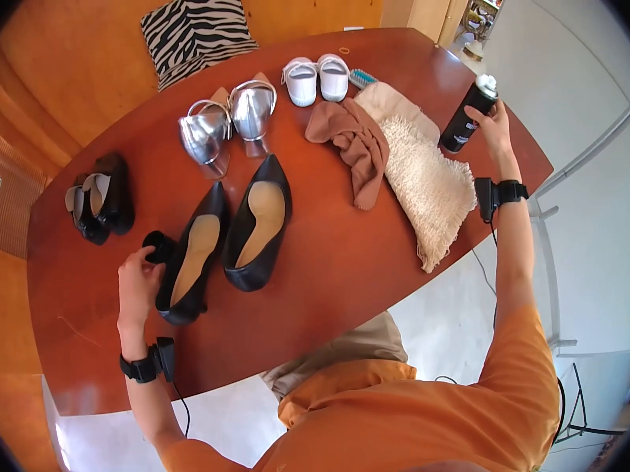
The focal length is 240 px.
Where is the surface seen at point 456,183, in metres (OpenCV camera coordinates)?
(0.269, -0.098, 0.399)

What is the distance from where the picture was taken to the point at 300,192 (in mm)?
405

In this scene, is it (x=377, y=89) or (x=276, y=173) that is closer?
(x=276, y=173)

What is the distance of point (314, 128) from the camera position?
0.412m

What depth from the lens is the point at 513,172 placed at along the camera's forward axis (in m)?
0.273

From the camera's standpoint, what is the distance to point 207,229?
349 mm

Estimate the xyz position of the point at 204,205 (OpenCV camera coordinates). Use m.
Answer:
(-0.183, -0.050, 0.373)

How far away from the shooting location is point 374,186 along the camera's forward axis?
0.376 metres

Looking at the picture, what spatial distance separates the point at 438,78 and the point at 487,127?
1436mm

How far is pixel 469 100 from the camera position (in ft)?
1.025

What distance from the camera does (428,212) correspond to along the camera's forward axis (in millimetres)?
372

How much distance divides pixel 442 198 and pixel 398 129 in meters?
0.156

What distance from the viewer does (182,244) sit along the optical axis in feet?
1.124

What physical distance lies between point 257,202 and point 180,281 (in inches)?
6.85

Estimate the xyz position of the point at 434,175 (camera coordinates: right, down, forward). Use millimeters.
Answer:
(224, -113, 407)

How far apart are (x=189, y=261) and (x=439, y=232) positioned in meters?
0.390

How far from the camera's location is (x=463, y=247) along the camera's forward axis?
380 mm

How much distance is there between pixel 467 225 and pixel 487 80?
0.262 metres

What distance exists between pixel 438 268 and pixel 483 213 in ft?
0.407
